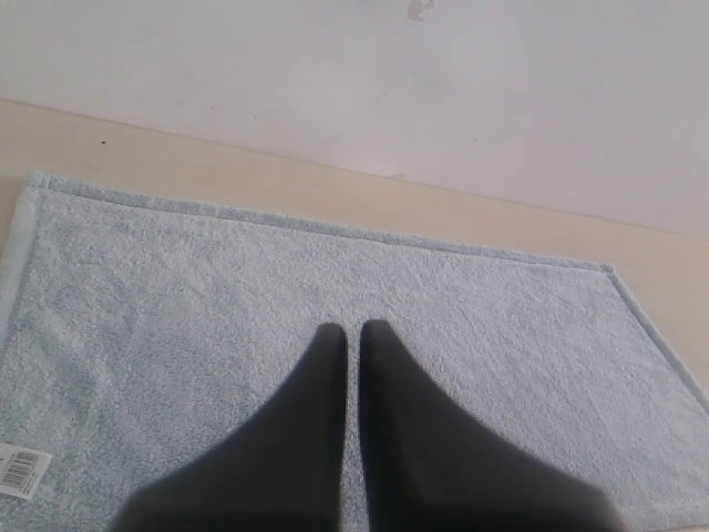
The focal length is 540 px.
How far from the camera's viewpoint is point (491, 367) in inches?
21.63

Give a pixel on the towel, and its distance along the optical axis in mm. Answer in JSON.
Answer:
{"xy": [222, 323], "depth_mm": 474}

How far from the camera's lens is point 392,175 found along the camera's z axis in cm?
78.2

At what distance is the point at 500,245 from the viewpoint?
2.436 feet

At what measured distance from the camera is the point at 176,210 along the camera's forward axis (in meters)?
0.561

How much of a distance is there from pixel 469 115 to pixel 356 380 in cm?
67.7

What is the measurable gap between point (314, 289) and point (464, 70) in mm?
352

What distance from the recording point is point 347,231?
641mm

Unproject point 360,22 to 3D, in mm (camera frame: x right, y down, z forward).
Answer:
(10, -250, 629)

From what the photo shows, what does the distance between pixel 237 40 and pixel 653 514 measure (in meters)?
0.623

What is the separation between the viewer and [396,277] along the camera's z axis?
607 millimetres

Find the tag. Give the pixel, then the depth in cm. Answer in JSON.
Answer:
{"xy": [23, 470], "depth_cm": 33.7}

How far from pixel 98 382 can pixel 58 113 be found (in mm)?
365

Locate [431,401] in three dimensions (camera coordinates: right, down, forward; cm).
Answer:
(1.2, 2.4, 8.2)

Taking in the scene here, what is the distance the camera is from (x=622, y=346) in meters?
0.658

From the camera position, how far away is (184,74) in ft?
2.060

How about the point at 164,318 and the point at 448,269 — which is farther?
the point at 448,269

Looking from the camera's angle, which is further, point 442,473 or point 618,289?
point 618,289

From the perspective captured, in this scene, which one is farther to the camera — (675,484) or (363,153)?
(363,153)
